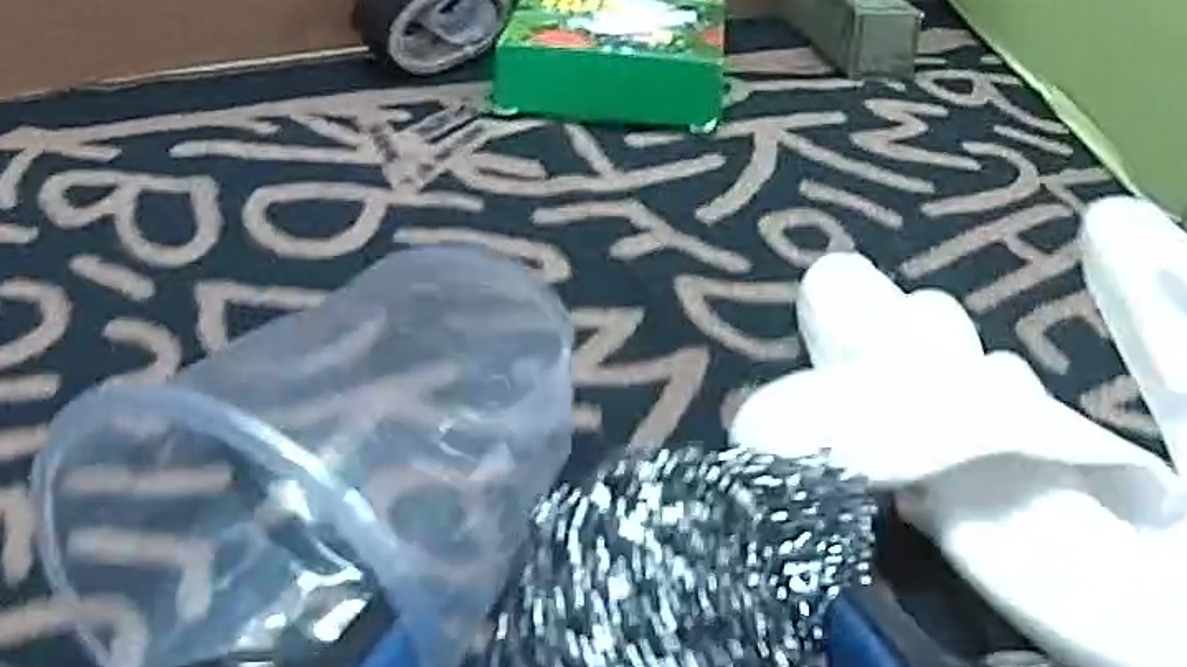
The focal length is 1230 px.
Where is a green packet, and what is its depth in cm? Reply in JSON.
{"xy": [601, 55], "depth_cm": 31.6}
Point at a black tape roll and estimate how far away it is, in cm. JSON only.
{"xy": [426, 17], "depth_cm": 33.6}
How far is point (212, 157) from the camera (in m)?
0.294
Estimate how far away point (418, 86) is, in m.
0.335
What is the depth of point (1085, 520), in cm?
19.2
